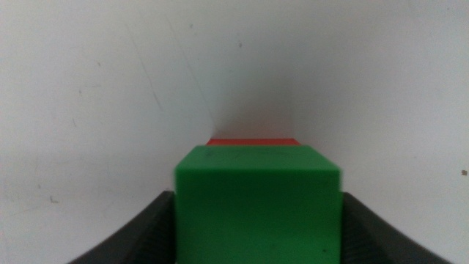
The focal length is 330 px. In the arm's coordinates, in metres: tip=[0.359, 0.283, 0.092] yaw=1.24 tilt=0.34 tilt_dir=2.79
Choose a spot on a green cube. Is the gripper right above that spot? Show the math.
Green cube: pixel (259, 194)
Where the gripper would land: (250, 223)
Gap right in the image ≈ 0.002 m
Gap up in the image ≈ 0.012 m
Image right, in the arm's axes = (cos(yaw), sin(yaw)) = (cos(1.24), sin(1.24)) = (0.325, 0.946)
Image up, in the arm's axes = (-sin(yaw), cos(yaw)) = (-0.946, 0.325)
Move = gap right · image right + gap up · image up = 0.002 · (0.325, 0.946) + 0.012 · (-0.946, 0.325) = (-0.011, 0.006) m
Target = tip + move = (0.359, 0.283) + (-0.011, 0.006) = (0.348, 0.289) m
Distance to move = √((-0.011)² + 0.006²) = 0.013 m
Lined up (within 0.02 m)? 0.013 < 0.02, so yes
